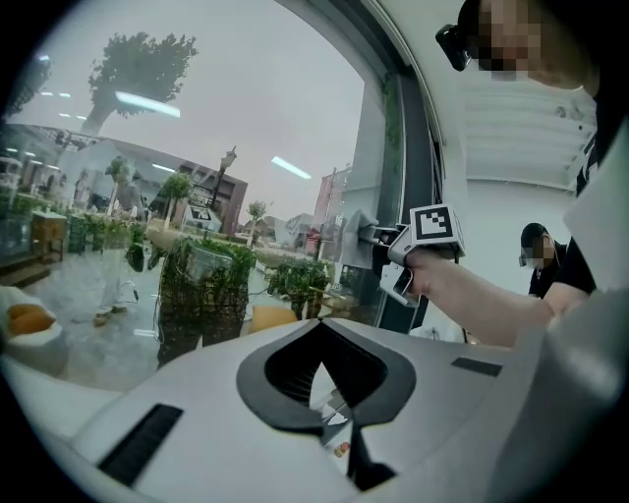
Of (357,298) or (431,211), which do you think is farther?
(357,298)

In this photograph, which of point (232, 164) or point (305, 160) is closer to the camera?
point (232, 164)

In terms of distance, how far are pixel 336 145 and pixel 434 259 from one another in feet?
2.025

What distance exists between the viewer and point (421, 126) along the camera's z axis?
0.536 meters

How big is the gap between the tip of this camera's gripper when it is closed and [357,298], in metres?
0.567

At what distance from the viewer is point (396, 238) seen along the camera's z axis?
0.239 metres

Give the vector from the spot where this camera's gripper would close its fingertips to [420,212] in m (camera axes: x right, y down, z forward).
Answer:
(0.153, -0.108, 0.091)

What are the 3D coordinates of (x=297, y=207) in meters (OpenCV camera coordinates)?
(-0.069, -0.140, 0.506)

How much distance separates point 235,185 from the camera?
37.7 cm

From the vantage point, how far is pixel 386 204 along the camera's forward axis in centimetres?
62.4

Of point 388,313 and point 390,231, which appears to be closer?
point 390,231

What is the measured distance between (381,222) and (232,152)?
0.627 meters

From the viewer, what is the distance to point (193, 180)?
30.1 centimetres

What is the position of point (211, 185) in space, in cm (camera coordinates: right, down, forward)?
(-28.5, -17.0, 33.6)

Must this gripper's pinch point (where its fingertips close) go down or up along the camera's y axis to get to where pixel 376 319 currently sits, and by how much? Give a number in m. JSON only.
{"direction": "down", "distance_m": 0.251}

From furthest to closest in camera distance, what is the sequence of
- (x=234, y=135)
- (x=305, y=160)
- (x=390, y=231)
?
(x=305, y=160)
(x=234, y=135)
(x=390, y=231)

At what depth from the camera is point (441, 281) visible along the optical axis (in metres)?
0.173

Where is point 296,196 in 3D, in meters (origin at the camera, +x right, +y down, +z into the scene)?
(-0.072, -0.178, 0.501)

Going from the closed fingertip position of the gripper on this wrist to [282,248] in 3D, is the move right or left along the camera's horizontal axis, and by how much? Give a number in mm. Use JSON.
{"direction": "left", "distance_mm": 122}

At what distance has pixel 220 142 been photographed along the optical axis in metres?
0.329

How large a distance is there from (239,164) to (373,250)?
436 millimetres

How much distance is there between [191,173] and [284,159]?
0.967 feet

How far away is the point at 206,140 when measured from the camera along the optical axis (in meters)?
0.304

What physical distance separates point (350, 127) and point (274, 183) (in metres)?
0.519

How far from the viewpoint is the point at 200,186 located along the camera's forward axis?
12.42 inches

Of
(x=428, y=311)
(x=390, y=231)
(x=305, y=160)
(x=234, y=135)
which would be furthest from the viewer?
(x=428, y=311)

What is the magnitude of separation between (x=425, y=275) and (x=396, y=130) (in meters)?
0.848
